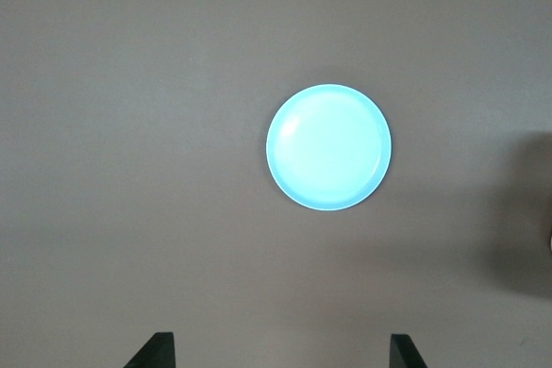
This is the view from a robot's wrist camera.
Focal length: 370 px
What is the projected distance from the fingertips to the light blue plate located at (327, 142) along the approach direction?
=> about 0.399 meters
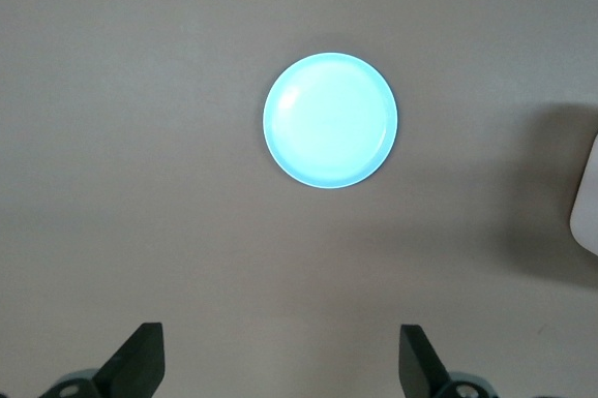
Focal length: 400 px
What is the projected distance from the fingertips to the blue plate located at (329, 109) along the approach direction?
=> about 0.409 meters
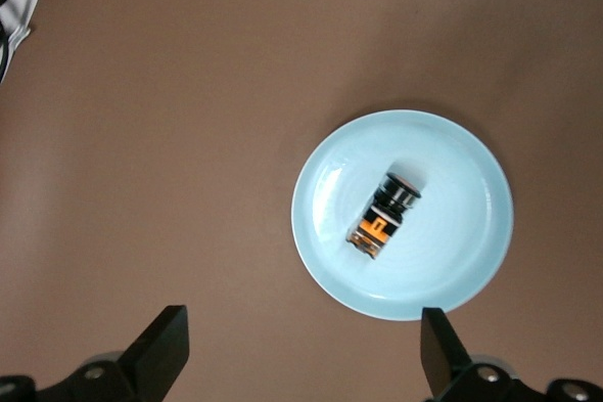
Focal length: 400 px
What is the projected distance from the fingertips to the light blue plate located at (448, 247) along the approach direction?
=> about 0.180 meters
